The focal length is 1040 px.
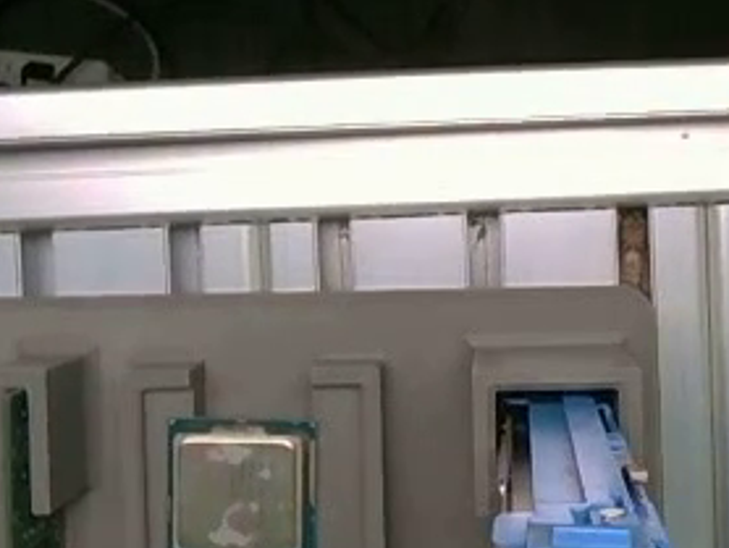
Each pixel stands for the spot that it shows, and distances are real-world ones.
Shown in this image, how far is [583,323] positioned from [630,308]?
0.044 ft

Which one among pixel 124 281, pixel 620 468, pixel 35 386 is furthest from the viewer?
pixel 124 281

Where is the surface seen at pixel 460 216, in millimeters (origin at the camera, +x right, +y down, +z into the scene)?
(26, -16, 279)

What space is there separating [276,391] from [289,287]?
0.028 meters

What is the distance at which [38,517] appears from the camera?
27.7 cm

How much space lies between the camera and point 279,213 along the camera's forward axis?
0.285 m

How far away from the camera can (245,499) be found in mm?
272

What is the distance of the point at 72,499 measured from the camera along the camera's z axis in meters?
0.277

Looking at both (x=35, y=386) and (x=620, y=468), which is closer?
(x=620, y=468)

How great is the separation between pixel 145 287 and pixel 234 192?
0.035 m

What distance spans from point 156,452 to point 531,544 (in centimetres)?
15.5

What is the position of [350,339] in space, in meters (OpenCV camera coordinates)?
(-0.003, 0.017, 0.277)

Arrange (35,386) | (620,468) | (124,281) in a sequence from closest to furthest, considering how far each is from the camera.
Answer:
(620,468) < (35,386) < (124,281)

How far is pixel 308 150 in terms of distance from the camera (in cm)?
28.3

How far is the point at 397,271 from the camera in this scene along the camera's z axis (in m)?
0.282

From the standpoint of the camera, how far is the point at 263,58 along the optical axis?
1.122 m

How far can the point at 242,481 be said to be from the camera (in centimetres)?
27.2

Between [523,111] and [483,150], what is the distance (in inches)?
0.59

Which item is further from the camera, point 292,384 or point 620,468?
point 292,384

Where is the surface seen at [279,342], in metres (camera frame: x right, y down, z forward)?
(-0.021, 0.018, 0.279)

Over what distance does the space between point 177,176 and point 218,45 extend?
0.873 m

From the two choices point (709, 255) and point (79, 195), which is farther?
point (79, 195)

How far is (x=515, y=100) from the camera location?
274mm
